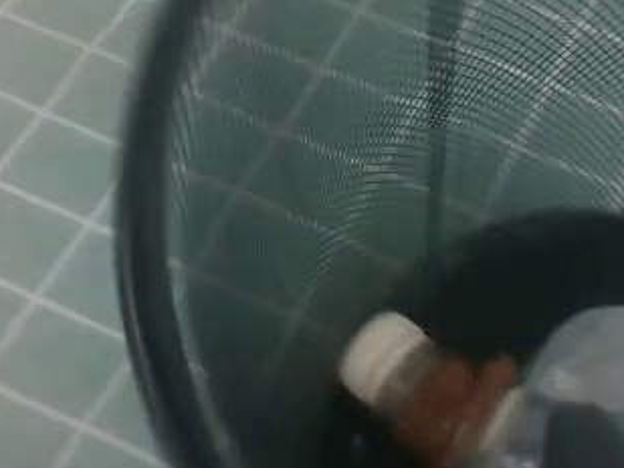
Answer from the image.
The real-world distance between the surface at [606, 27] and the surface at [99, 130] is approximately 0.245 m.
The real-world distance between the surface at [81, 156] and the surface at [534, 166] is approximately 0.202 m.
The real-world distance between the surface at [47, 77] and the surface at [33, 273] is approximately 0.110 m.
